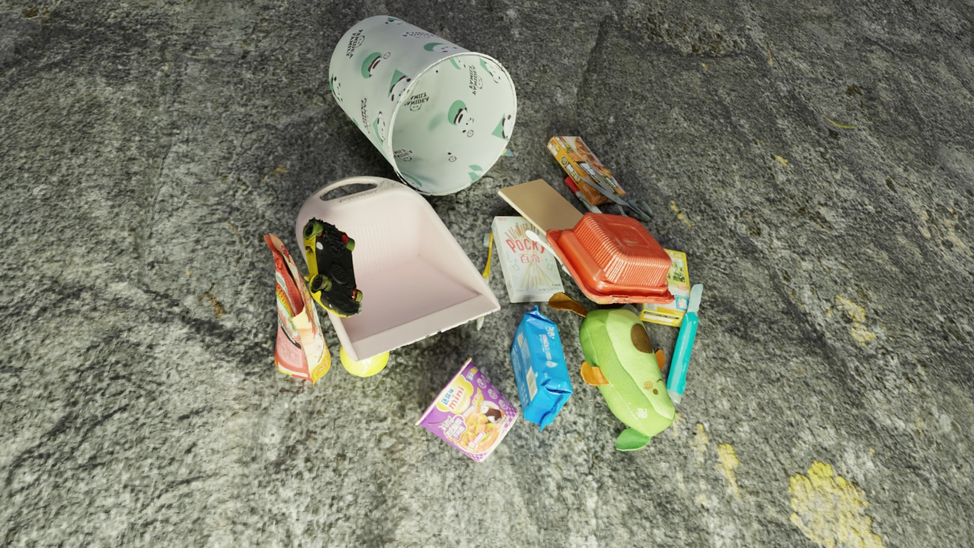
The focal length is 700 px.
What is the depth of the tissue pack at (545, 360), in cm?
97.3
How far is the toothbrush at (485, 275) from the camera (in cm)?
108.9
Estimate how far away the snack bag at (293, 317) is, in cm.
86.8
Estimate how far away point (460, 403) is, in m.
0.856
